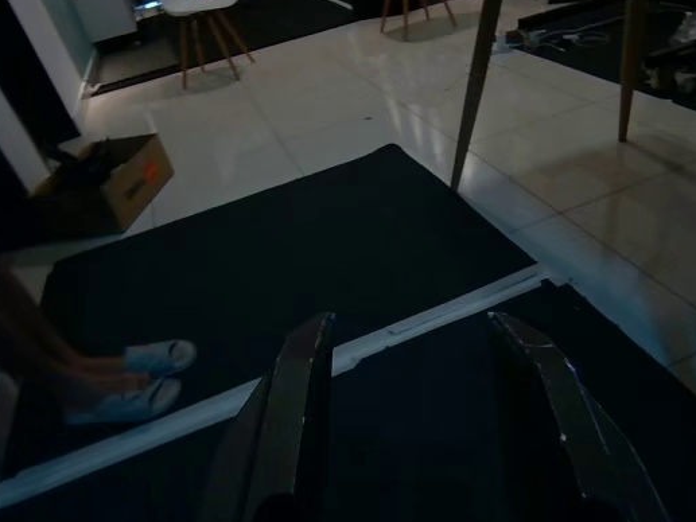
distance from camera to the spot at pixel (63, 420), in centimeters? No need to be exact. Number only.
123

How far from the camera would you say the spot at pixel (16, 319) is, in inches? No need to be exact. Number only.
44

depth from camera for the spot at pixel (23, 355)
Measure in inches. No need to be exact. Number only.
44

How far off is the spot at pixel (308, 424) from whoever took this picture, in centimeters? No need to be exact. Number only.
8

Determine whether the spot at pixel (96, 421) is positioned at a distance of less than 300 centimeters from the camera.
Yes

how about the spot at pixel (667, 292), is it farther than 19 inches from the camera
Yes

